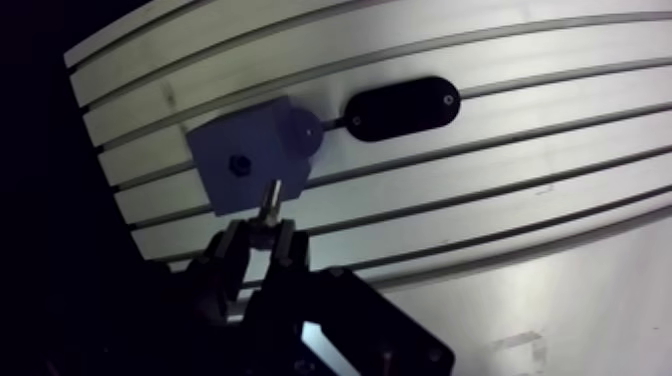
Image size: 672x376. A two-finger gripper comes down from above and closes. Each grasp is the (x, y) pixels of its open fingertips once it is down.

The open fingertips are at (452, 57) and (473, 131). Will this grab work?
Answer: No

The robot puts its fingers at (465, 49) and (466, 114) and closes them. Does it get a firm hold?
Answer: No

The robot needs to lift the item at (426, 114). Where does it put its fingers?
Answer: [[392, 71], [410, 143]]

